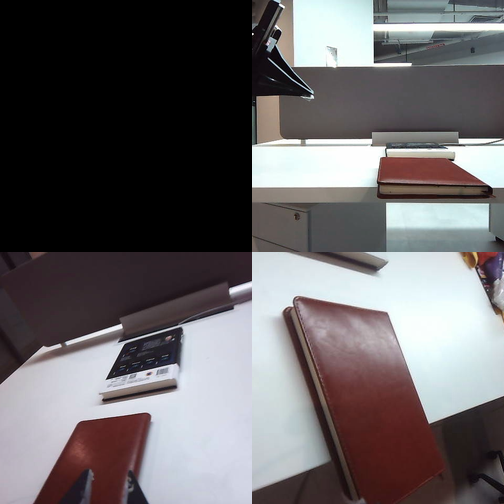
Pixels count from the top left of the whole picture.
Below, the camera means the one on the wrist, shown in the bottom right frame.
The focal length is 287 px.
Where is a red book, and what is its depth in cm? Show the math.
Position in the image: (372, 404)
Opposite edges: (339, 304), (403, 497)
Apparent span = √((403 − 339)² + (497 − 304)²) = 203 px
Real span ≈ 21.3 cm
Depth = focal length × real span ÷ apparent span = 287 × 21.3 ÷ 203 = 30.1 cm
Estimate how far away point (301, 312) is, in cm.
26.9
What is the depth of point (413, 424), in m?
0.340
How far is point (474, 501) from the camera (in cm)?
173.9
